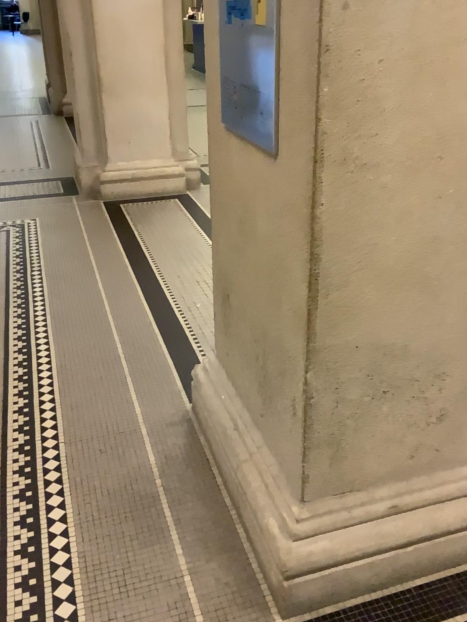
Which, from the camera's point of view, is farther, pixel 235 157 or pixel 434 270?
pixel 235 157

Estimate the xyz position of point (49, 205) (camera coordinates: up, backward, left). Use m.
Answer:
(0.83, -4.96, 1.43)

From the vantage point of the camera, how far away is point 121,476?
2.25 m

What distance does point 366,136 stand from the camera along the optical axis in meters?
1.31

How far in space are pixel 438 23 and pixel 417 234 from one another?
45 centimetres

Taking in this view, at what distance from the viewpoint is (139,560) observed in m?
1.91

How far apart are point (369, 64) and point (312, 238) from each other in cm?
38

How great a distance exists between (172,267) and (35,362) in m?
1.19

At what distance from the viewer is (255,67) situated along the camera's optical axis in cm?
149

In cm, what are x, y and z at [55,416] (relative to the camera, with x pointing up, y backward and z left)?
(-42, -255, 70)

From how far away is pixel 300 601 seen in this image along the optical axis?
176 centimetres

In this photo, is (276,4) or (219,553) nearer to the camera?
(276,4)

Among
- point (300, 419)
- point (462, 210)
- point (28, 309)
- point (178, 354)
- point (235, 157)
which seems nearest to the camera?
point (462, 210)

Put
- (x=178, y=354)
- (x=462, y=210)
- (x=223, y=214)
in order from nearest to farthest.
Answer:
1. (x=462, y=210)
2. (x=223, y=214)
3. (x=178, y=354)

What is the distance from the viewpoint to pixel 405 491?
178 cm

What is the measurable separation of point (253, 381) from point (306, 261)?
629 millimetres

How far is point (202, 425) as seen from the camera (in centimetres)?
245

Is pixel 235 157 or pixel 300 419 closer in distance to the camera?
pixel 300 419

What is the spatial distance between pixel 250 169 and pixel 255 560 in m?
1.13

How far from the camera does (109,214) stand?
4.76 m

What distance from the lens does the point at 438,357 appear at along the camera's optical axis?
164 centimetres

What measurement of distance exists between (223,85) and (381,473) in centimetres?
120

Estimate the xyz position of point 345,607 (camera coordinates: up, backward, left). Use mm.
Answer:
(-810, -1763, -306)
